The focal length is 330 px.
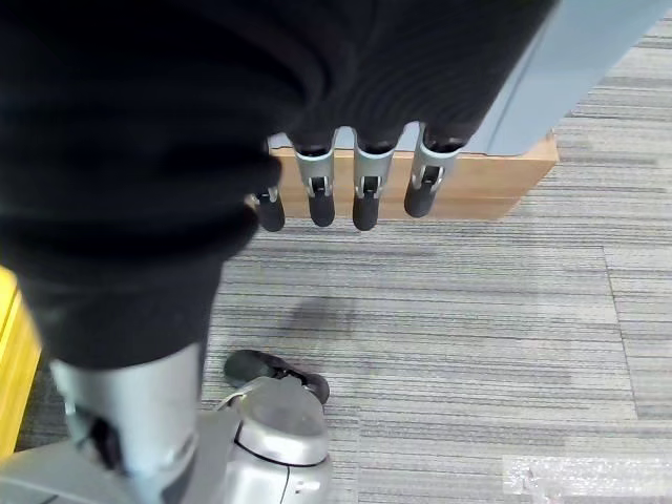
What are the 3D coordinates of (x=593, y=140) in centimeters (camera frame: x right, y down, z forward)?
(58.1, -27.0, 69.8)

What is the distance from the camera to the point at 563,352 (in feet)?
1.836

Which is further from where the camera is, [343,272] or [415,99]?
[343,272]

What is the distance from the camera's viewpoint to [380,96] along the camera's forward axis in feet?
0.254

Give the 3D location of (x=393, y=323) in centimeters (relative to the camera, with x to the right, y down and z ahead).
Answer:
(13.1, 10.0, 58.8)

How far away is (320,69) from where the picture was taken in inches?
2.38

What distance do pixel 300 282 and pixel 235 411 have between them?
1.203 ft

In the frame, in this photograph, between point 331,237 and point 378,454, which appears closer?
point 378,454

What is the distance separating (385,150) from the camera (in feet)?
0.634

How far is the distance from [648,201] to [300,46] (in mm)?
886

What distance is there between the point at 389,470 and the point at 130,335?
562 millimetres

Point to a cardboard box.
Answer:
(494, 174)

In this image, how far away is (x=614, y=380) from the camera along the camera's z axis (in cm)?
54.0

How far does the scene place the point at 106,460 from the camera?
0.104m

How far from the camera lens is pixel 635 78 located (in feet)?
2.453

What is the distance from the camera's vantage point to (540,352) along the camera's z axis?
562mm

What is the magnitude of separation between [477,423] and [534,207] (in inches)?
16.70

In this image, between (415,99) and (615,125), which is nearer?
(415,99)
